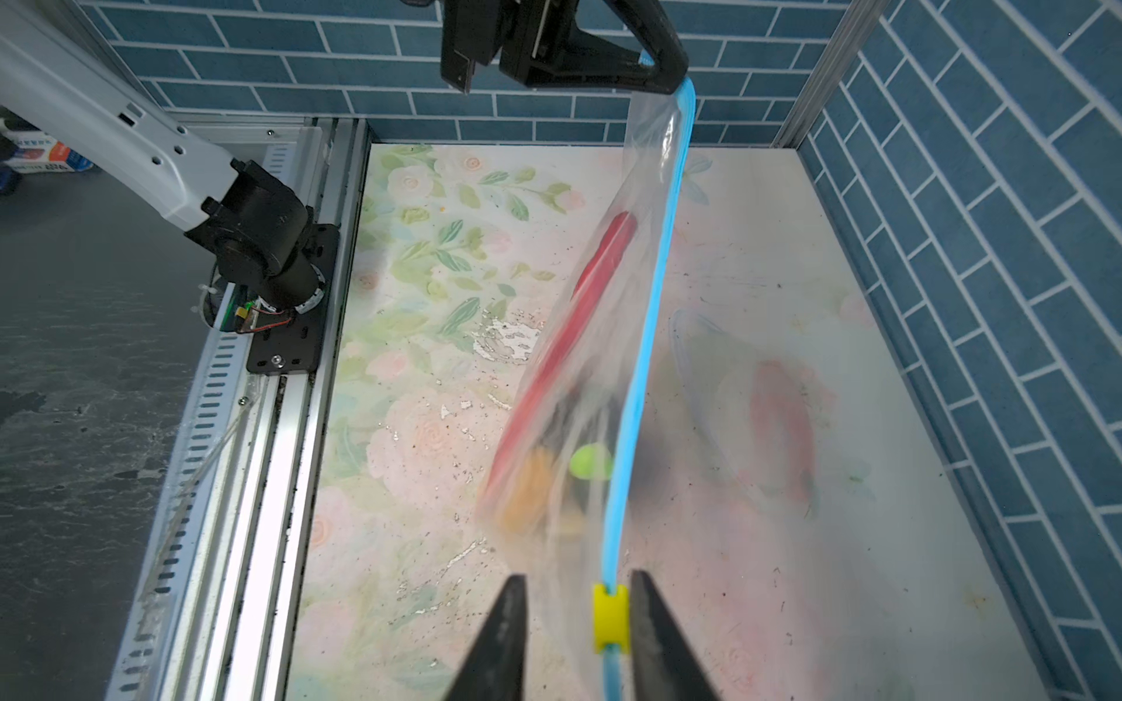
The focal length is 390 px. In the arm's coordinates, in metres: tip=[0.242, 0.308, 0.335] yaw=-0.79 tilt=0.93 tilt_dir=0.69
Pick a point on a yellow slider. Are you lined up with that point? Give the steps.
Yellow slider: at (609, 617)
Going straight down, the gripper lands at: (566, 593)
Gap right in the image ≈ 0.006 m
Gap up in the image ≈ -0.004 m
Image right, in the arm's axes = (cos(yaw), sin(yaw)) = (cos(-0.79), sin(-0.79)) = (0.704, -0.710)
Image up, in the arm's axes = (-sin(yaw), cos(yaw)) = (0.710, 0.704)
Move = gap right × image right + gap up × image up = 0.006 × (0.704, -0.710) + (-0.004) × (0.710, 0.704) = (0.001, -0.007) m
Goal = tip + move = (0.242, 0.308) + (0.001, -0.007) = (0.243, 0.301) m
Distance to move = √(0.001² + (-0.007)²) = 0.007 m
Lined up (within 0.02 m)? 0.007 < 0.02, so yes
